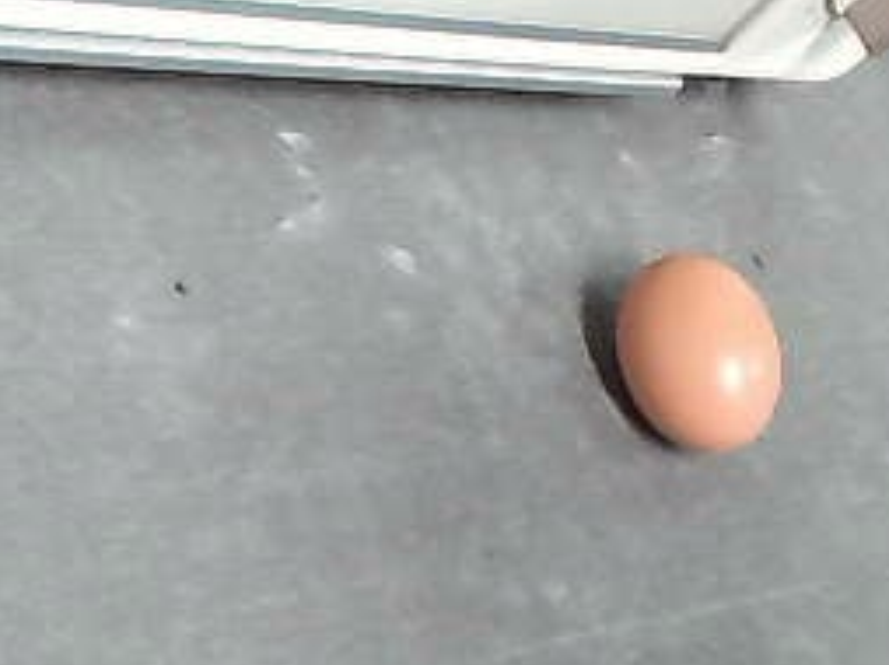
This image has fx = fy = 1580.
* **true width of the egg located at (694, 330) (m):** 0.046
